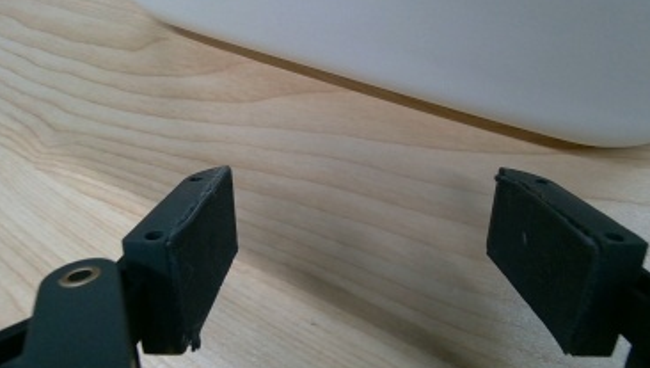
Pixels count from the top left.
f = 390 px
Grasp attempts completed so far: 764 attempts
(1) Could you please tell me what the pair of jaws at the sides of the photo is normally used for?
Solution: Gripping and holding objects
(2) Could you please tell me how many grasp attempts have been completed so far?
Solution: So far, 764 grasp attempts have been completed.
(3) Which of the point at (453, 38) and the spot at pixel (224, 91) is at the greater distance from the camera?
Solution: spot at pixel (224, 91)
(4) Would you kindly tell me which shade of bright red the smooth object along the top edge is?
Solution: It isn't red; it's white.
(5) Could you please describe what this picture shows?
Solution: Two black gripper jaws are held over a light wood-grain surface, with a smooth white object with a rounded corner at the top.
